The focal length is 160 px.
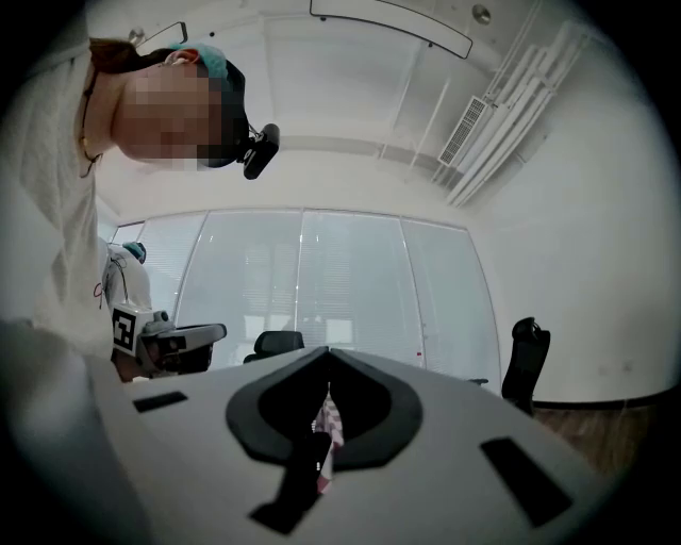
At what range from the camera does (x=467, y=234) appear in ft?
5.896

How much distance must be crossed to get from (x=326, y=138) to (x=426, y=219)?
1.733m

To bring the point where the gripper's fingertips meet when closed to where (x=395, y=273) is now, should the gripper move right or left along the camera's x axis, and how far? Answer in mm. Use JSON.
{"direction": "right", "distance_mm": 580}

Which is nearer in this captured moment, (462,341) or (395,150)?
(462,341)

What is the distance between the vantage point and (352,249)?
1.502 meters

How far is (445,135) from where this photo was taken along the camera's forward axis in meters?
1.568

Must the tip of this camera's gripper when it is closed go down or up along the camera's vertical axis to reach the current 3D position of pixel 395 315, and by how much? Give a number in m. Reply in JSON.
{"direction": "down", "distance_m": 0.334}

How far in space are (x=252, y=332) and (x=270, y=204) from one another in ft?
4.169

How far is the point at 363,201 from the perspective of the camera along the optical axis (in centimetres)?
174.9

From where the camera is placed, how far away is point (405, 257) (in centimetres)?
153.9

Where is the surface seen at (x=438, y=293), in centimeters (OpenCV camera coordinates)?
(103.5, 22.5, 142.5)

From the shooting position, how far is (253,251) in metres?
1.365

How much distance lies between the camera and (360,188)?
182.8cm

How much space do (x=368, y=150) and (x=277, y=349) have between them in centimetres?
269.8

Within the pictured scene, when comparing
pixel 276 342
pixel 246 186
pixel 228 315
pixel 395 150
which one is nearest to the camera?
pixel 276 342

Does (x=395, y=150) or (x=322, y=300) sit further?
(x=395, y=150)

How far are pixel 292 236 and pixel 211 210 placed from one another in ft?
3.431

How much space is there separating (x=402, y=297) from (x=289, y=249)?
1.106 metres

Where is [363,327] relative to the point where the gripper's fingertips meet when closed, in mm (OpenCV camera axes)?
(239, 403, 1135)

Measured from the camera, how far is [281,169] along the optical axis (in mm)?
1820

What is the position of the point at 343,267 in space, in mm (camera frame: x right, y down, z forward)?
(76, -26, 1420)

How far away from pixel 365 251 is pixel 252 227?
1.128 meters

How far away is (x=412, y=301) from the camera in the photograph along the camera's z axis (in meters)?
1.370

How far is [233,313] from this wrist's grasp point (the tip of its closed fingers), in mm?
1338

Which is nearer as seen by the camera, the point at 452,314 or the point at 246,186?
the point at 452,314

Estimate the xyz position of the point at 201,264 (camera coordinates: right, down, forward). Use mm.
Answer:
(-1236, -57, 1251)

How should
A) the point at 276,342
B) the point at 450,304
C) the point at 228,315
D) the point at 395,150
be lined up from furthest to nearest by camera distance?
the point at 395,150 → the point at 450,304 → the point at 228,315 → the point at 276,342
